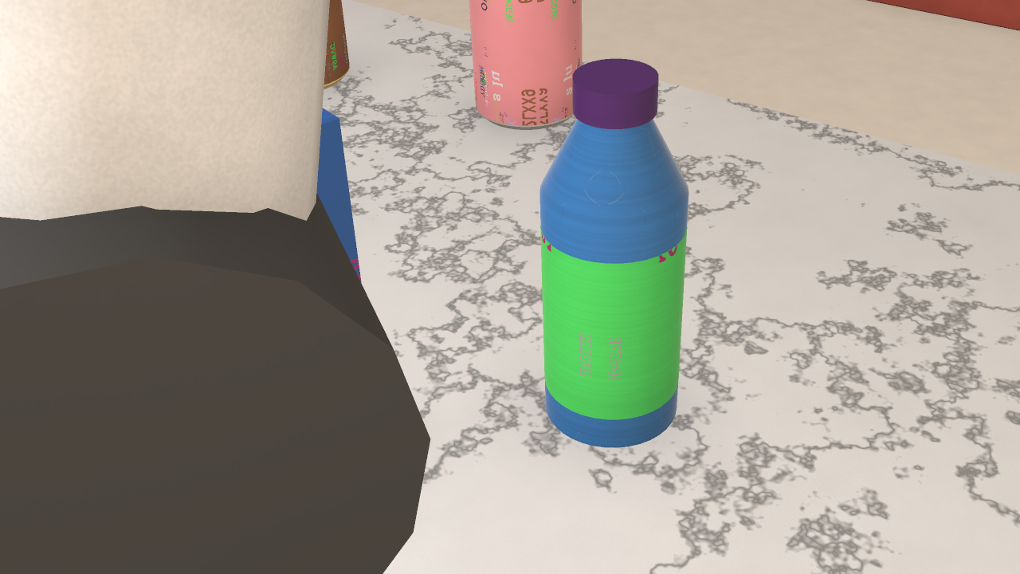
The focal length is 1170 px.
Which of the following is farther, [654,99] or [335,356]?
[654,99]

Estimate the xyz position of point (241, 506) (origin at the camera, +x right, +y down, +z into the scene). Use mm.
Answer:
(-45, 37, 197)

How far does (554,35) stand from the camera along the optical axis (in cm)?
66.7

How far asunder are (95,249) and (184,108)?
0.03 m

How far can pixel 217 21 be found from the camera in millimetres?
171

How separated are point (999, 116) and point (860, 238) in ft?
6.63

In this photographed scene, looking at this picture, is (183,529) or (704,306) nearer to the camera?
(183,529)

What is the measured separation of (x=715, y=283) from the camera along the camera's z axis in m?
0.56

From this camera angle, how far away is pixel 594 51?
275.4cm

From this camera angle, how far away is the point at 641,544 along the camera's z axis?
426mm

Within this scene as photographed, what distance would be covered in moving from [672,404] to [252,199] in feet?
1.02

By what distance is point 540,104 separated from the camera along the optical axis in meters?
0.69

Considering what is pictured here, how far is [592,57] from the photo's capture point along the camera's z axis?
2.72 m

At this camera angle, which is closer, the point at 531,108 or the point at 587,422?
the point at 587,422

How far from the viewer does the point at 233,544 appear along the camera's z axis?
201 mm

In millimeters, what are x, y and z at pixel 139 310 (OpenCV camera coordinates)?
(-54, 3, 171)

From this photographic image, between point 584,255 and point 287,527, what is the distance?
233mm
